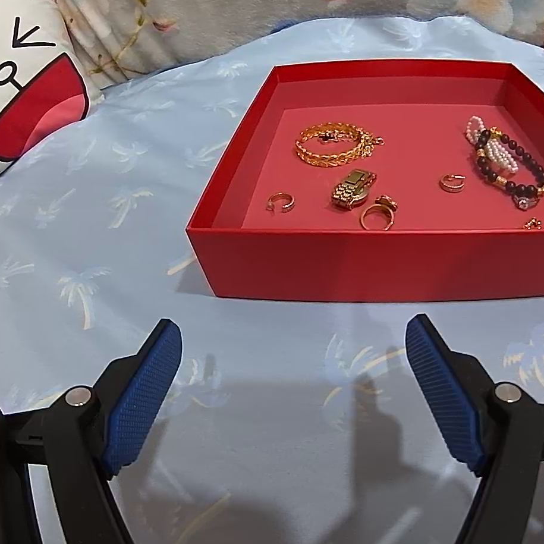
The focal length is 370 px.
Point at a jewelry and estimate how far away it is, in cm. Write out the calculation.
Location: (328, 132)
Opposite edges: (295, 145), (376, 145)
Size in pixels = 376 - 295 = 81 px
Real size ≈ 6.7 cm
Distance = focal length · real size / size in pixels = 370 · 6.7 / 81 = 30.6 cm
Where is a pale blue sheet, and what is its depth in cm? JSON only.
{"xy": [295, 459], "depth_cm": 12.0}
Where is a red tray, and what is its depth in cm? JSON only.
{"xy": [464, 245], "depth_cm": 14.2}
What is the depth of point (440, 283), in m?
0.160
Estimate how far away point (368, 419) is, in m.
0.130
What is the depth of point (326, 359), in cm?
15.5
